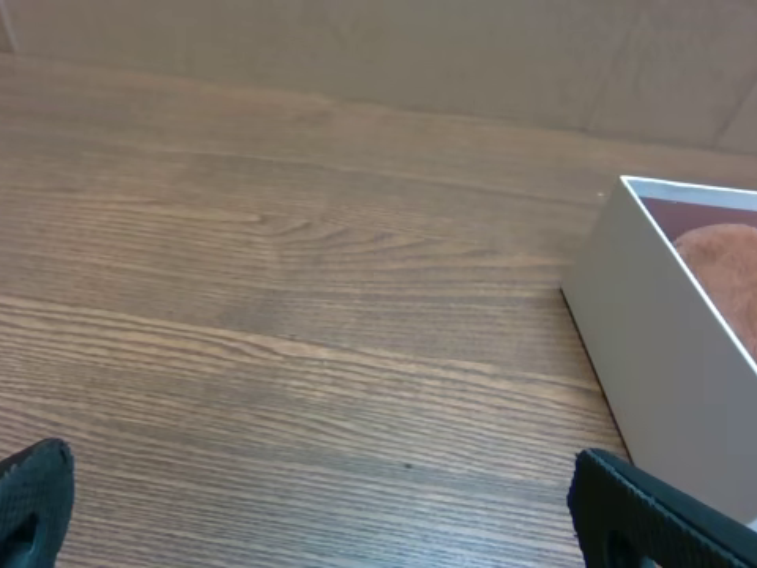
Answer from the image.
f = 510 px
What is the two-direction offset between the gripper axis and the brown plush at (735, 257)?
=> Right: 0.226 m; down: 0.037 m
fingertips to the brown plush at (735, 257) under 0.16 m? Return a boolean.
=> False
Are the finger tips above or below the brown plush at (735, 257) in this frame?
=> Below
